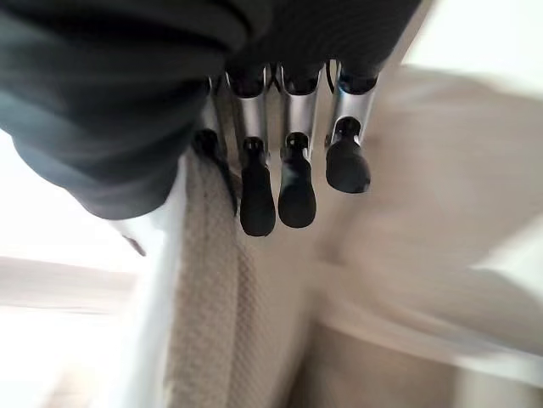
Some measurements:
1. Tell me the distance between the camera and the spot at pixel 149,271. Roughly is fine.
9 cm
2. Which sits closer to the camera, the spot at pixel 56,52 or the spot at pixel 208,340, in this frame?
The spot at pixel 56,52
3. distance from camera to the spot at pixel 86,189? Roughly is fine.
8 cm
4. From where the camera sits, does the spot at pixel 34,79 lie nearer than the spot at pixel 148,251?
Yes
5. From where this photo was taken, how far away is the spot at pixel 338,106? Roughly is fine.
11 cm
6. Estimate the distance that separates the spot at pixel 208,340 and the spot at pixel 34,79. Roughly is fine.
9 cm
